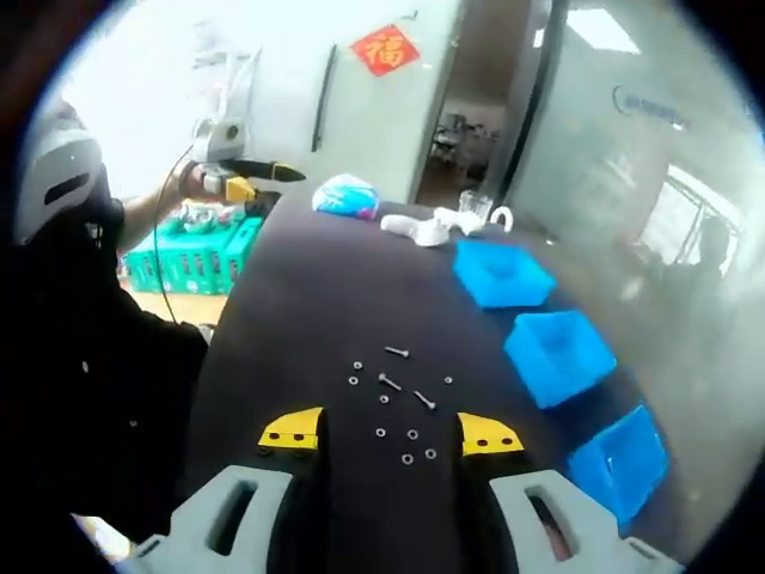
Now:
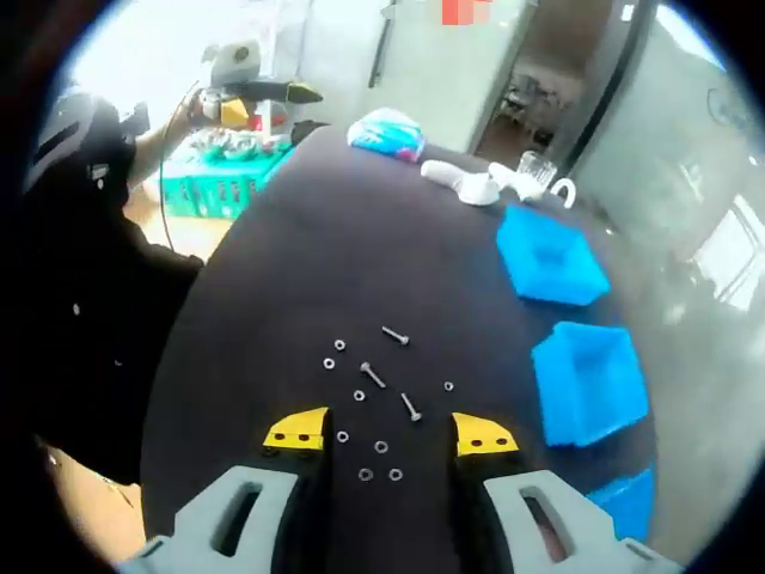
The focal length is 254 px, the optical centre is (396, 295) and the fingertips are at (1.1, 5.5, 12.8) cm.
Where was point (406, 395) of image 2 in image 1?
[419, 391]
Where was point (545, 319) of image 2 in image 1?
[507, 319]
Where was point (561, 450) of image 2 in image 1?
[553, 413]
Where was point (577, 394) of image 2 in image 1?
[552, 365]
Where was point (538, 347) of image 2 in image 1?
[508, 340]
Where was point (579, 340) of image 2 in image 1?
[539, 326]
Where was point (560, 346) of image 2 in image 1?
[524, 333]
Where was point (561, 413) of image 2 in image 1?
[543, 382]
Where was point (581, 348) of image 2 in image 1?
[543, 332]
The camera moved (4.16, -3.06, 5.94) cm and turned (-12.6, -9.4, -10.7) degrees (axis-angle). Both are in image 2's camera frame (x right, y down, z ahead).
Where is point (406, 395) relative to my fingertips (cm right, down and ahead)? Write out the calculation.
Match in image 1: (419, 391)
Lens distortion: small
With the camera's turn undone = (419, 391) rotated by (12.6, 9.4, 10.7) degrees = (447, 339)
Shift in y = 339 − 395 = -56 px
Pixels from centre = 339 − 295 = 44 px
Depth = (focal length × move down − pixels from centre × move ahead) / shift = (254 × (-3.06) − 44 × 5.94) / (-56) = (-777.24 − 261.36) / (-56) = -1038.6 / (-56) = 18.5 cm
Right of the camera ≈ 0.8 cm
Down from the camera ≈ 7.7 cm
Offset = (right, down, depth) − fingertips = (0.8, 7.7, 18.5) − (1.1, 5.5, 12.8) = (-0.3, 2.2, 5.7) cm
Between the fingers? no
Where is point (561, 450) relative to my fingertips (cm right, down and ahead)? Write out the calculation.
Match in image 1: (553, 413)
Lens distortion: too large to triangulate
Depth by eye ≈ 18.3 cm
Right of the camera ≈ 16.8 cm
Down from the camera ≈ 15.8 cm
Offset = (right, down, depth) − fingertips = (16.8, 15.8, 18.3) − (1.1, 5.5, 12.8) = (15.7, 10.3, 5.5) cm
Between the fingers? no
